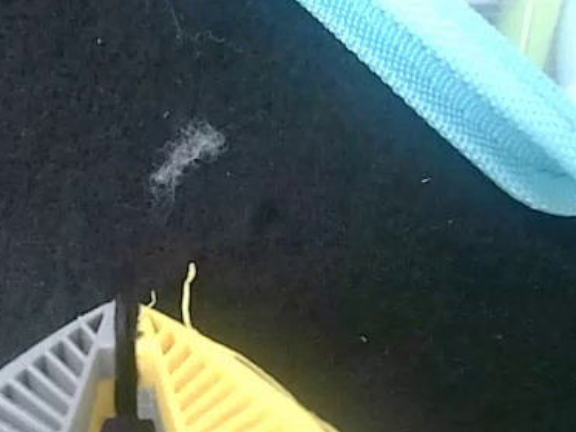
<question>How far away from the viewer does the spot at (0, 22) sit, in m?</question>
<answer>Around 0.145 meters.</answer>
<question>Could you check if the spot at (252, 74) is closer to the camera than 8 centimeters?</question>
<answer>no</answer>
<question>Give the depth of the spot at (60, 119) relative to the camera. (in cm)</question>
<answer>About 14.3 centimeters from the camera.</answer>
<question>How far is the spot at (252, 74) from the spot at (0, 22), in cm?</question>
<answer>Approximately 5.5 centimeters.</answer>
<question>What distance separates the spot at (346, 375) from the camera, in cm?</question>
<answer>About 14.7 centimeters from the camera.</answer>
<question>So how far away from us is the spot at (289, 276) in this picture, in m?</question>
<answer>Depth: 0.148 meters.</answer>
